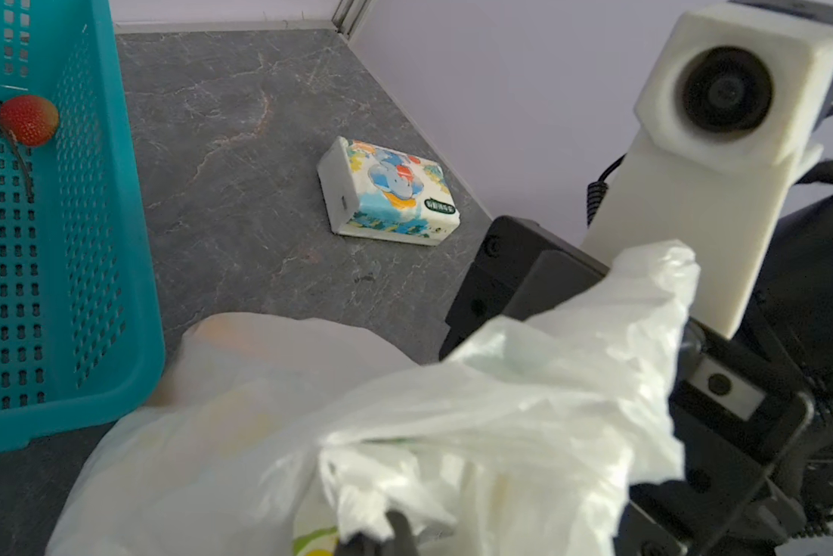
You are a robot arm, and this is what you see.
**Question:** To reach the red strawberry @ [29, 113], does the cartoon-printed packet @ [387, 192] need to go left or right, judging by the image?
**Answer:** left

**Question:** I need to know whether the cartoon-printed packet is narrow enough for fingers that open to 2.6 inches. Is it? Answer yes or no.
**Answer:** No

